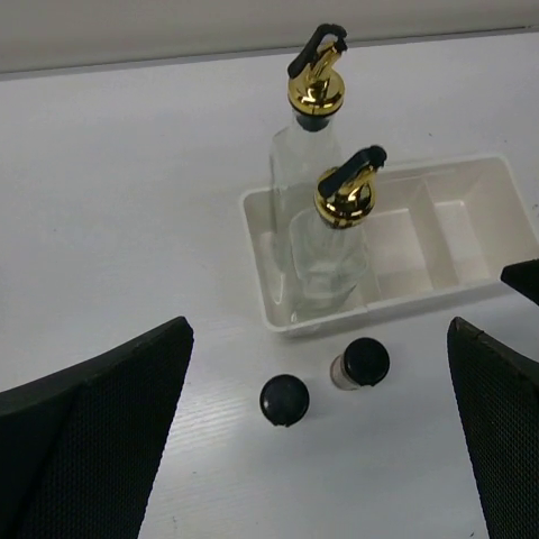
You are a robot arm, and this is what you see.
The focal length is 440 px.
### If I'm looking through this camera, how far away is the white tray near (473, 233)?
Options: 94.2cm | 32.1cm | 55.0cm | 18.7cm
55.0cm

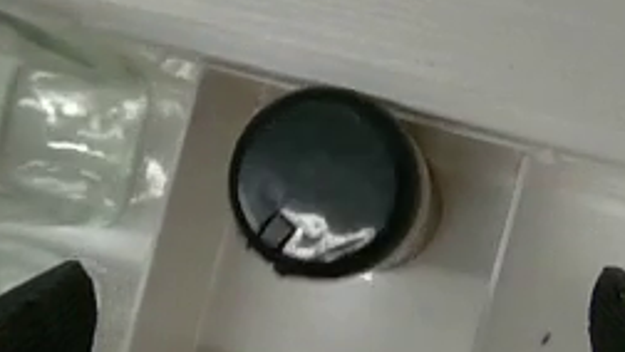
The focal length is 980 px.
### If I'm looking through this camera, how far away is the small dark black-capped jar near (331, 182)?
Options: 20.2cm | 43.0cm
20.2cm

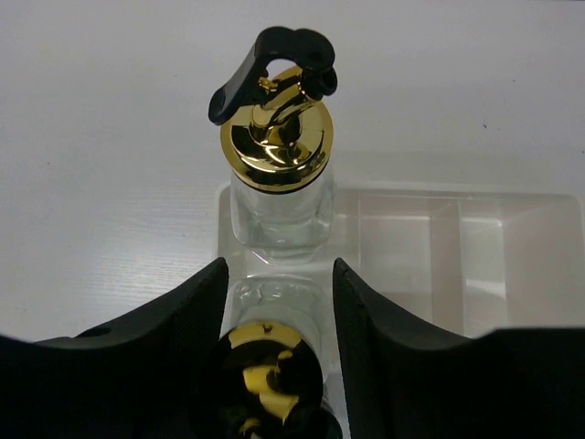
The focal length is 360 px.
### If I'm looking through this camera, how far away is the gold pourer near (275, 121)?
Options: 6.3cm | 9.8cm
9.8cm

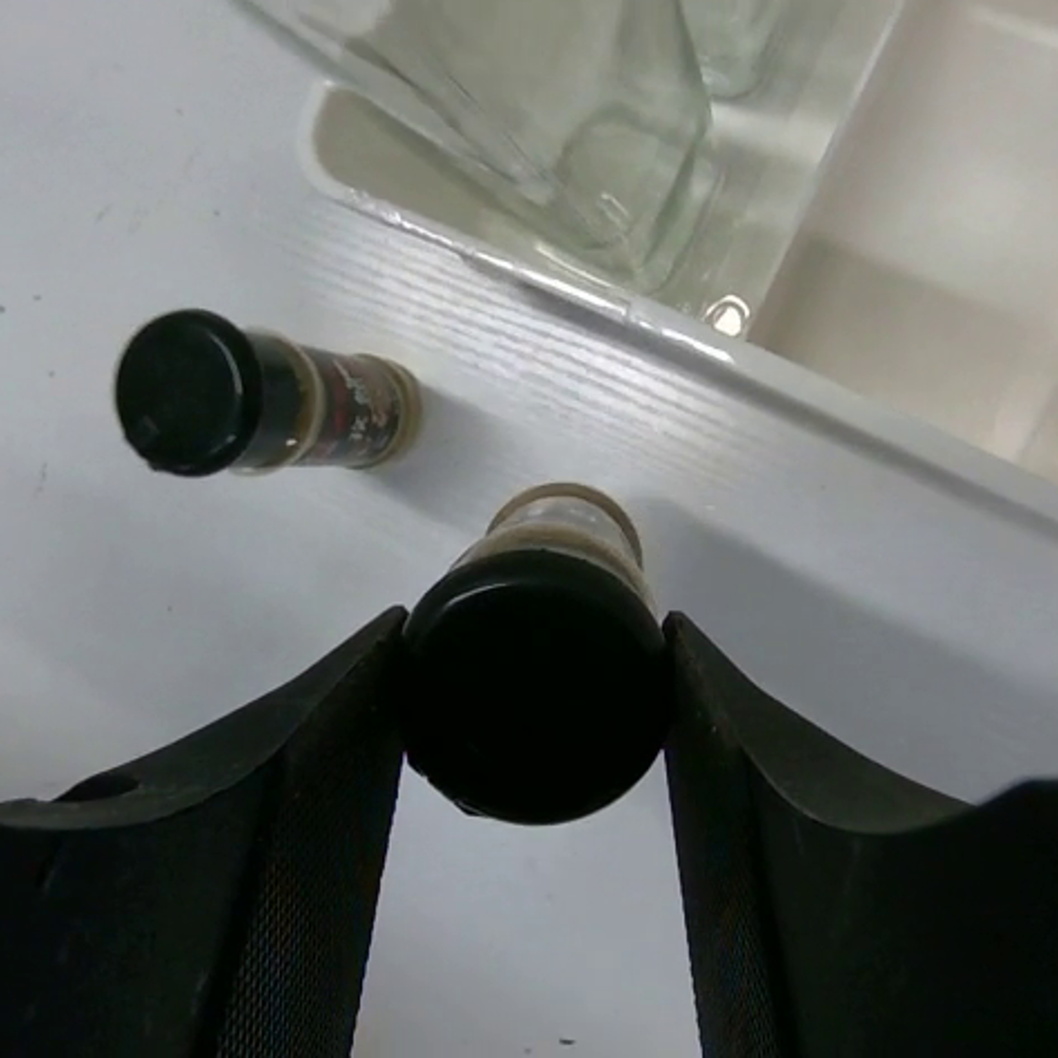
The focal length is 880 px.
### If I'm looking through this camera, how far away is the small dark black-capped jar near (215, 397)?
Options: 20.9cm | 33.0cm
20.9cm

